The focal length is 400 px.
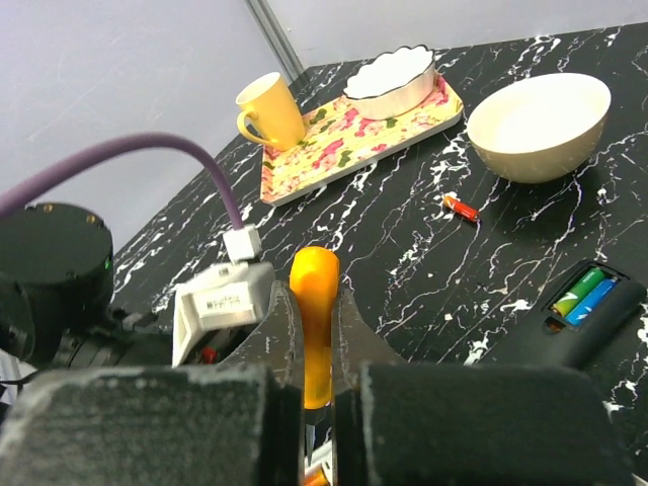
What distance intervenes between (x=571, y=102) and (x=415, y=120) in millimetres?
206

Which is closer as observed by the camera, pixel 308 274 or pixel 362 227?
pixel 308 274

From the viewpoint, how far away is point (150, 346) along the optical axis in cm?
24.9

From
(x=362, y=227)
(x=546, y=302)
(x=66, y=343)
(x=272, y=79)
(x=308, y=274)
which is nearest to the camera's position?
(x=308, y=274)

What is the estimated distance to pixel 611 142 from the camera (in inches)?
14.55

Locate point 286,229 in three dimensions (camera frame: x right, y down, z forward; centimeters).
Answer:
(-5.4, -2.3, 51.6)

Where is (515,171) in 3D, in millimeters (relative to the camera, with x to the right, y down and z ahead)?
(167, -67, 351)

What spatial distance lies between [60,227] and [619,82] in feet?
1.72

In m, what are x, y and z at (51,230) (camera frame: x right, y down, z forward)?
(-0.144, -0.009, 0.204)

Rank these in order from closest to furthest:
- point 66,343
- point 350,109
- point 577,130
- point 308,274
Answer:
point 308,274, point 66,343, point 577,130, point 350,109

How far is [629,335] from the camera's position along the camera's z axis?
0.849 feet

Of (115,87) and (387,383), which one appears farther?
(115,87)

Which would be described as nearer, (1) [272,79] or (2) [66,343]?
(2) [66,343]

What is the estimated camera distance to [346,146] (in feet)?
1.88

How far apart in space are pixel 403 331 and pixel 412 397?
314mm

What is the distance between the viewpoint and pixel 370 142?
0.55 metres

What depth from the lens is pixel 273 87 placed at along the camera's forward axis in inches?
22.99

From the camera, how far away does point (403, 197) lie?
0.45 metres

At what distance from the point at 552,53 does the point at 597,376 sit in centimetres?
43.4

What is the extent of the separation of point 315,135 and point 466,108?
23.8cm

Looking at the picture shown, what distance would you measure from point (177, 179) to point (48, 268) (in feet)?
2.06

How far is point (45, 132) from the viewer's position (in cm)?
62.6

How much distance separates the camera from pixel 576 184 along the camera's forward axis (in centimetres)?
35.6
